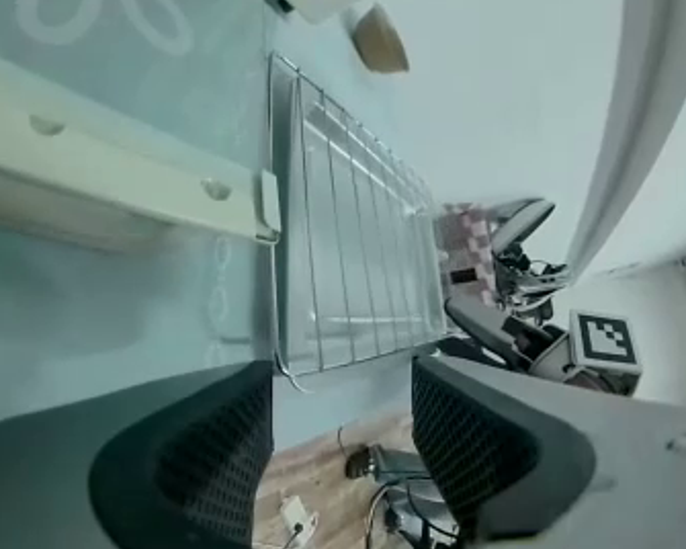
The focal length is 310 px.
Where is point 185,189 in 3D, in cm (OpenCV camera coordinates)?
(-4.7, -2.3, 8.3)

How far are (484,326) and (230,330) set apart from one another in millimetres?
238

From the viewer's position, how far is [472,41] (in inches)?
21.94

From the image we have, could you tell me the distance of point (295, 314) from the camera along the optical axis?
0.195 m

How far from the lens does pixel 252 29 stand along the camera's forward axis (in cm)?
18.3

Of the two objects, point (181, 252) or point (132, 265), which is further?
point (181, 252)

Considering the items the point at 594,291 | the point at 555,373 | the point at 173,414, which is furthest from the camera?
the point at 594,291

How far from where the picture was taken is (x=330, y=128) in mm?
260

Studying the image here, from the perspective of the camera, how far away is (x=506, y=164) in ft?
3.543

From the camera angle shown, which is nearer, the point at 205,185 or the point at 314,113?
the point at 205,185

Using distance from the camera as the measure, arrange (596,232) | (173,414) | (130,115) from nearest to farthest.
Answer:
(173,414), (130,115), (596,232)

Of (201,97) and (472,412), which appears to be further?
(201,97)

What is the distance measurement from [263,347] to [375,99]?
1.201ft

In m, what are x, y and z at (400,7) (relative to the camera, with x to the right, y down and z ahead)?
(0.120, -0.539, 0.478)

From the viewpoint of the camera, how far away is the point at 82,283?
9.5 cm

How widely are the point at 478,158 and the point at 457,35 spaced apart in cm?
55.8

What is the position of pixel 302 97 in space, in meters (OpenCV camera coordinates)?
(-0.034, -0.141, 0.221)

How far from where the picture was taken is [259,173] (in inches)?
4.51

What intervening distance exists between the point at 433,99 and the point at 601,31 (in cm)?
49.0

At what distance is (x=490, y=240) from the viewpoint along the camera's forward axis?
4.668 feet

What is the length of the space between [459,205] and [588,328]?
129.1cm

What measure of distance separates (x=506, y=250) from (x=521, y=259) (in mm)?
85

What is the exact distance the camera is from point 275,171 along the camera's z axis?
0.645ft
